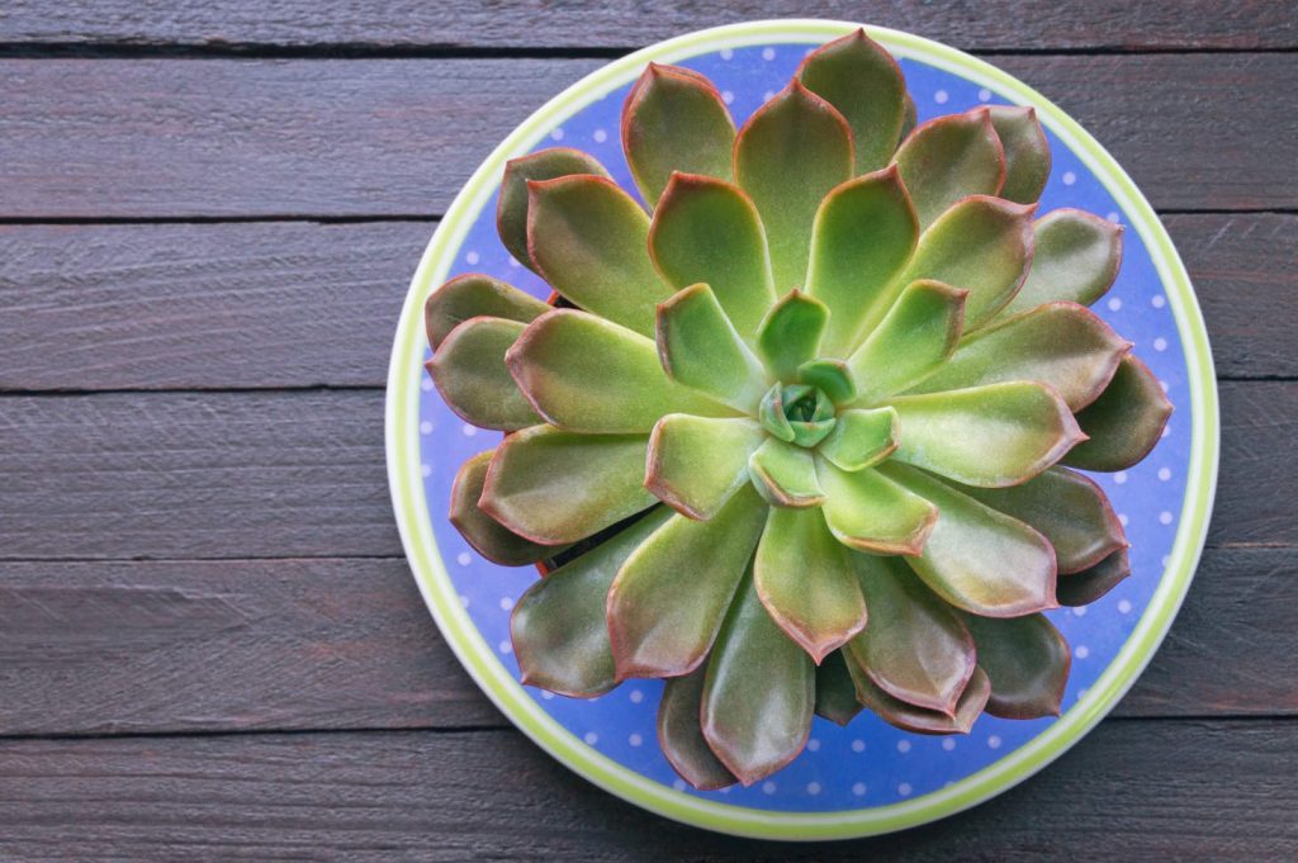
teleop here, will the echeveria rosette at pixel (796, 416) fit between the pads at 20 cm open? yep
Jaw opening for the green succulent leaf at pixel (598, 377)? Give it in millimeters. Looks like 23 mm.
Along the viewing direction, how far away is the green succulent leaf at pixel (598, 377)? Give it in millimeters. Looks like 379 mm.
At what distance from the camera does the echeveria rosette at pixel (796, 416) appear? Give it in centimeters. 39.2 cm from the camera.
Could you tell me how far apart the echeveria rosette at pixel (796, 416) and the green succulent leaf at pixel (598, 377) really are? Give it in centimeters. My estimate is 4.5 cm.
